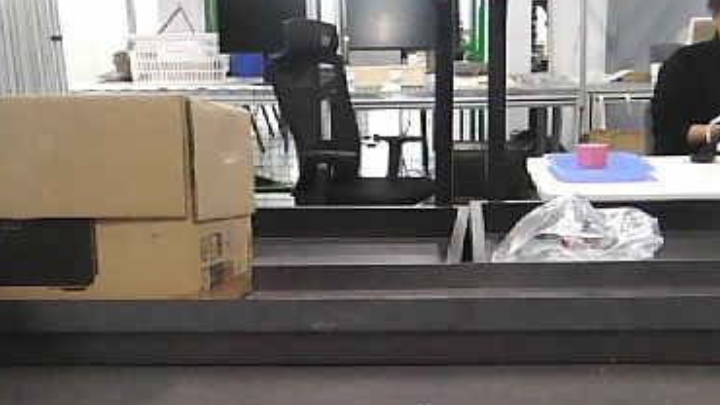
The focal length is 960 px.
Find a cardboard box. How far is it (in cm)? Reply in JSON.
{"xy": [59, 195], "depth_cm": 101.5}
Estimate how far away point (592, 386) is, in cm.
95.6
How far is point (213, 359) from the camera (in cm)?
103.3
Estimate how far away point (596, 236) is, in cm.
170.1
